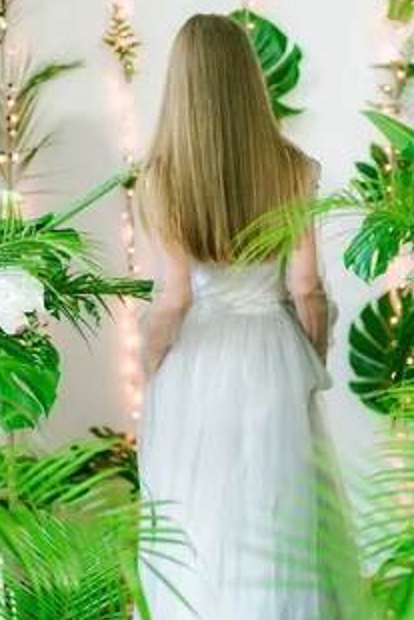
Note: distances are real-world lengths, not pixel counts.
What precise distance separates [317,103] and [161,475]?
173 centimetres

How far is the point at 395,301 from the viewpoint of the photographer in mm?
4294

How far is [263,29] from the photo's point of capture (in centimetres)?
419

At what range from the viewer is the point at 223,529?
2.80 m

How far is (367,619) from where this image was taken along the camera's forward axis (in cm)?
116

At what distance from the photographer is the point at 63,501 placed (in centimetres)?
150

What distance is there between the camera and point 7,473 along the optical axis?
1556 mm

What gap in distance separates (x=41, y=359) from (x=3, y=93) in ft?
6.21

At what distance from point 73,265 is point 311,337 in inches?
61.2

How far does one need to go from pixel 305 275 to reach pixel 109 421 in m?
1.72

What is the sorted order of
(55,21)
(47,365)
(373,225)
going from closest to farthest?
(373,225)
(47,365)
(55,21)

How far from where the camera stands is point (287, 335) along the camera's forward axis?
9.55ft

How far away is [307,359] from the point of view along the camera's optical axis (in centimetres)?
293

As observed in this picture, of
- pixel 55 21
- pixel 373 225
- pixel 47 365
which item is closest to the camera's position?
pixel 373 225

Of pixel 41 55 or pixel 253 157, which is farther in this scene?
pixel 41 55

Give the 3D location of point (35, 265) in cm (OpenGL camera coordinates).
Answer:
(-33, 9, -258)

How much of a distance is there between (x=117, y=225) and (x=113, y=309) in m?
0.29

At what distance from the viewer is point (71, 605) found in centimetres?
276

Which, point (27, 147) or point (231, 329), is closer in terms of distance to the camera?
point (231, 329)

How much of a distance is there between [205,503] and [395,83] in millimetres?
1892

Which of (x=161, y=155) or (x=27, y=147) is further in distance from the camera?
(x=27, y=147)

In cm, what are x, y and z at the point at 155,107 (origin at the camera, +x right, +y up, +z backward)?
(-17, 66, -434)

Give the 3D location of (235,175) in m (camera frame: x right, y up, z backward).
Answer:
(0.06, 0.27, -2.71)
